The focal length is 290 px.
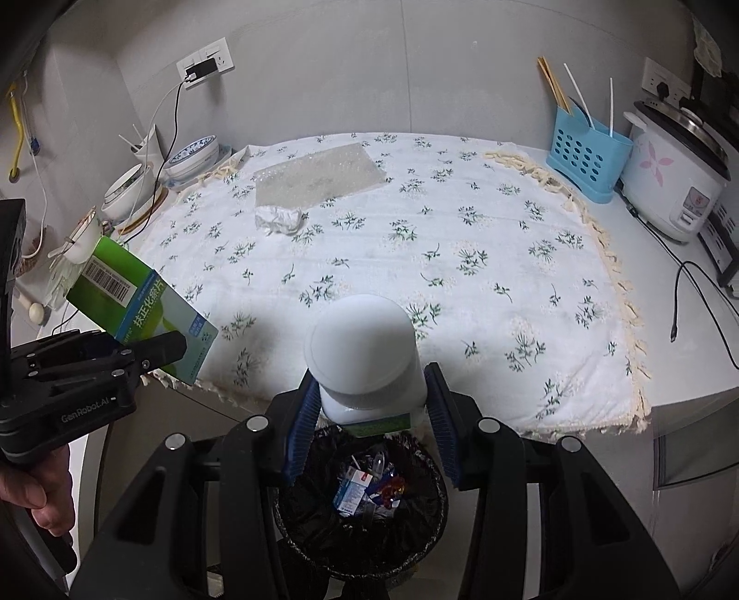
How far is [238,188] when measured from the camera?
0.492 metres

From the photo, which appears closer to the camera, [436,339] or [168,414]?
[436,339]

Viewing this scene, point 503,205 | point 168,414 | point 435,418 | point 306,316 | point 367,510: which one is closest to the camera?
point 435,418

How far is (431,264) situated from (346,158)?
12.06 inches

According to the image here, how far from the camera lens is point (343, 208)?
0.404 metres

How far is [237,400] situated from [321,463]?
0.273 meters

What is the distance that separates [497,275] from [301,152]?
1.587ft

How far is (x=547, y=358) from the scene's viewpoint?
9.57 inches

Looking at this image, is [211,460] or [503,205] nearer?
[211,460]

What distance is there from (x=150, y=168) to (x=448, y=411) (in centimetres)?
82.8

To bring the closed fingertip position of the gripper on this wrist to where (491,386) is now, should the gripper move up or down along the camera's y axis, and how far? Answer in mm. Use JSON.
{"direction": "down", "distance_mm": 41}

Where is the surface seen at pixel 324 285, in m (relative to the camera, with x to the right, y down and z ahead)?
(-0.060, -0.017, 0.324)

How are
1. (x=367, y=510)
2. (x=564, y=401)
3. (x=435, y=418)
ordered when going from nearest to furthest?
1. (x=435, y=418)
2. (x=564, y=401)
3. (x=367, y=510)

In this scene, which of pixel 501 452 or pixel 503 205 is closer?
pixel 501 452

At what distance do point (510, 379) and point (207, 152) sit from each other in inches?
28.06

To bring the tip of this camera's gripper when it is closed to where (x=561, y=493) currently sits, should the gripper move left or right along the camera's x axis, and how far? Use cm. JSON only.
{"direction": "right", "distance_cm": 4.4}

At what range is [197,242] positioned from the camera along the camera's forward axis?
1.350 ft

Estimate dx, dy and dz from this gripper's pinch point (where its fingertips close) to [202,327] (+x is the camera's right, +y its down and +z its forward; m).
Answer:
(-0.120, -0.018, 0.038)

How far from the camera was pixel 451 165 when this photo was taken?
1.485 feet

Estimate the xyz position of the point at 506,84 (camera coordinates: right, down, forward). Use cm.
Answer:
(25.5, -42.7, 39.5)

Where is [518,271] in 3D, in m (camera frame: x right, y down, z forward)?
(0.167, -0.035, 0.307)

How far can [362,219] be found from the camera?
0.385m

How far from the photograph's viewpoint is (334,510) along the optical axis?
47.8cm

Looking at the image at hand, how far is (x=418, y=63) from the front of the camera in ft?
1.324

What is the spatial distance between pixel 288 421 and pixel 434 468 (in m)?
0.390

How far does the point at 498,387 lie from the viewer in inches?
9.25

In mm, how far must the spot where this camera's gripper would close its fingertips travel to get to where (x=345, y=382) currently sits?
49
